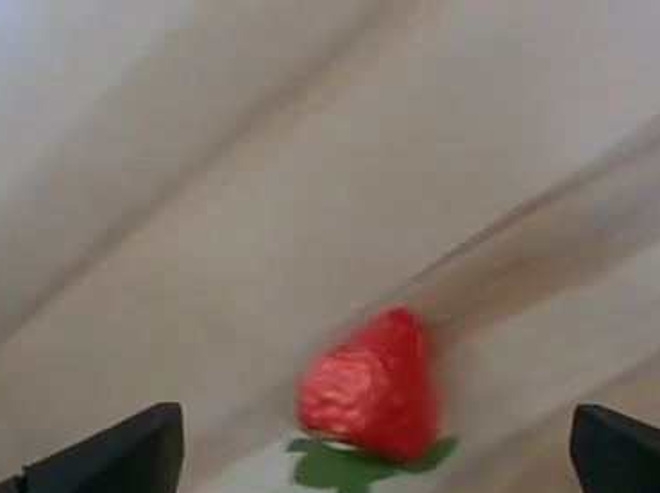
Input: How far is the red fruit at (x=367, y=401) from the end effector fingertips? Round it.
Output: That's about 2 centimeters.
